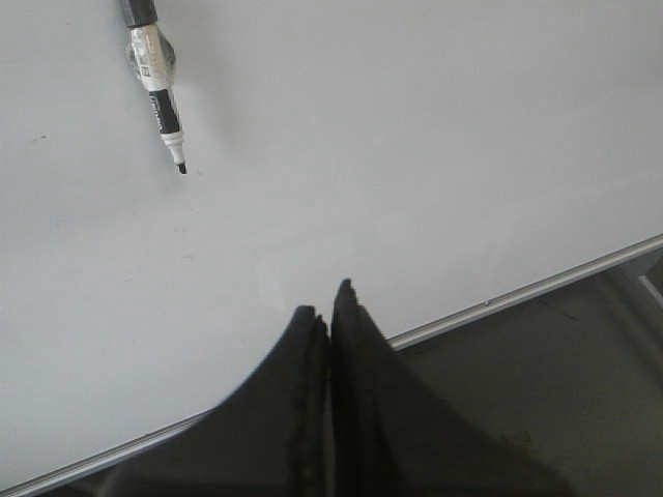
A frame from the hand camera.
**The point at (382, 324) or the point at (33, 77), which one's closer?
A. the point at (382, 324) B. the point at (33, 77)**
B. the point at (33, 77)

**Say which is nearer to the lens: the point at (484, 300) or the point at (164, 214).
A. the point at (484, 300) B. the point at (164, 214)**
B. the point at (164, 214)

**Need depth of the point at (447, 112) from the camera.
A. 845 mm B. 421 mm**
B. 421 mm

